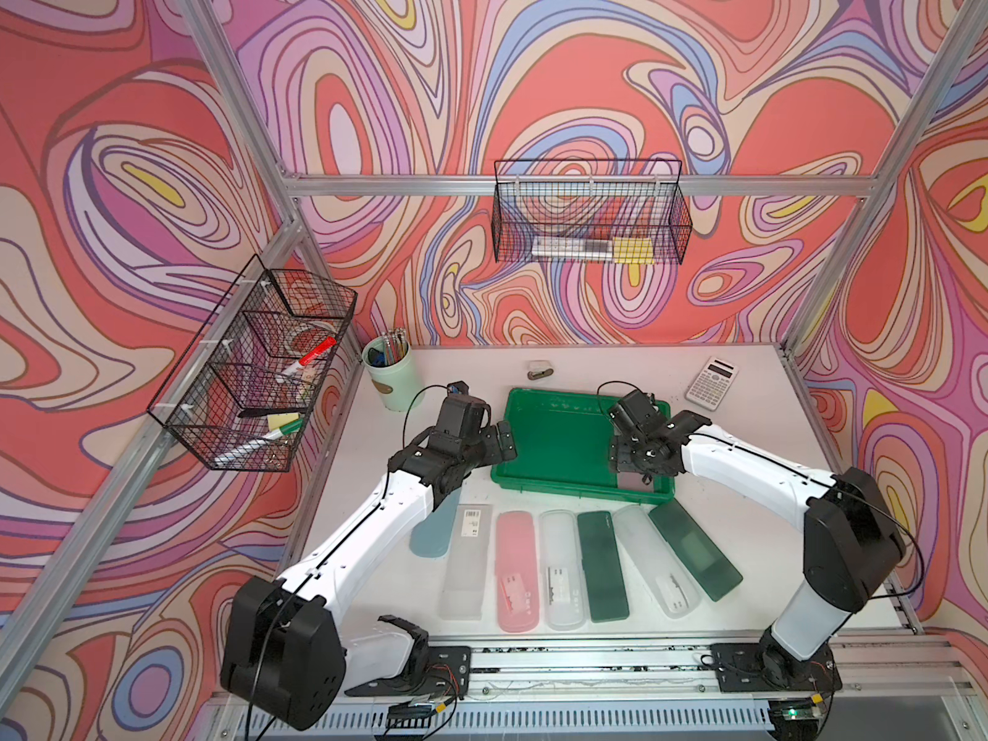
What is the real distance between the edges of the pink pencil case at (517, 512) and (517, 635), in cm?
22.2
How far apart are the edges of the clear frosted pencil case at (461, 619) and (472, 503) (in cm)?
20.9
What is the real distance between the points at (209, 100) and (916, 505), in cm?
142.0
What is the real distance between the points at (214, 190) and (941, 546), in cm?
137.2
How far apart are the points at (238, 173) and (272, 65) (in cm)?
18.8
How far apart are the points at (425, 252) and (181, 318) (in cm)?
50.3
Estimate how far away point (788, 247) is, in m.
1.054
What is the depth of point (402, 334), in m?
1.004
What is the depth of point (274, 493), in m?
0.902
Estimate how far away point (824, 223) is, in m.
1.000
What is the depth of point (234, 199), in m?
0.800
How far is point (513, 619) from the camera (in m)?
0.798
